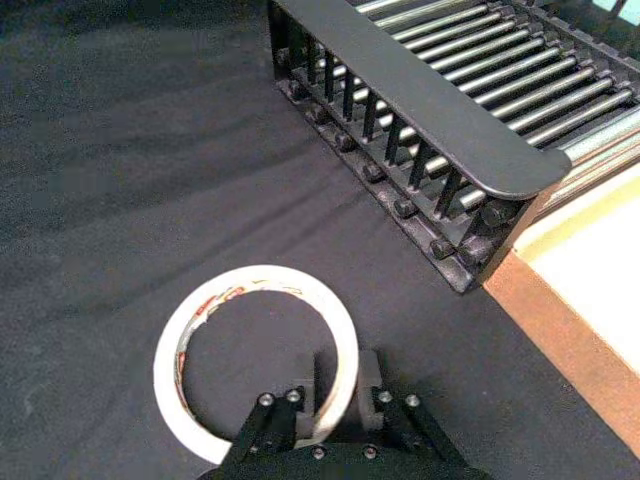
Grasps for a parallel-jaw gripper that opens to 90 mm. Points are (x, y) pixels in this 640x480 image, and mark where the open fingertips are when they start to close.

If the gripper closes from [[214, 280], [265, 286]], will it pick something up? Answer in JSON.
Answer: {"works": false, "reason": "too_narrow"}

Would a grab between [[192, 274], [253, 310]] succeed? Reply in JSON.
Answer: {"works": false, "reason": "slips"}

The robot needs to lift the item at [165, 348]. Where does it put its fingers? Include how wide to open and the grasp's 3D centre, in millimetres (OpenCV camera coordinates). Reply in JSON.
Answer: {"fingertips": [[208, 262], [236, 323]], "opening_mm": 41, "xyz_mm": [-53, 24, 206]}

